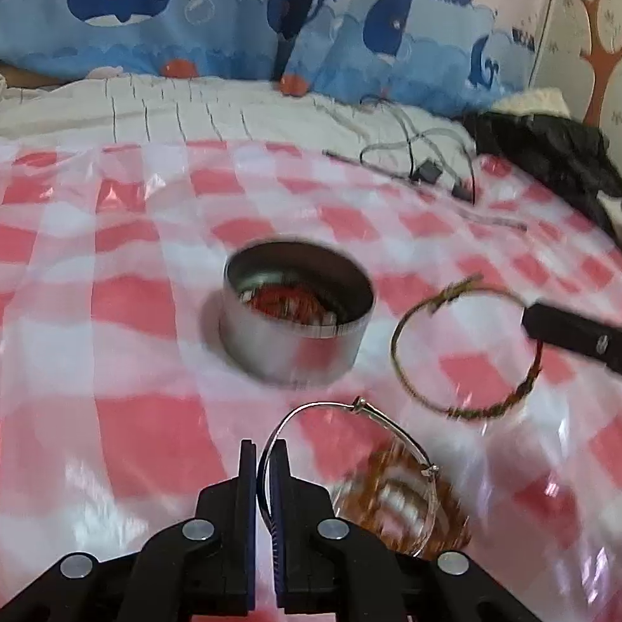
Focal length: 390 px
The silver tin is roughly 9.0 cm across.
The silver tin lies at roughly 21.3 cm from the camera.
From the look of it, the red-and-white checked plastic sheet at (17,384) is 16.7 cm from the camera.
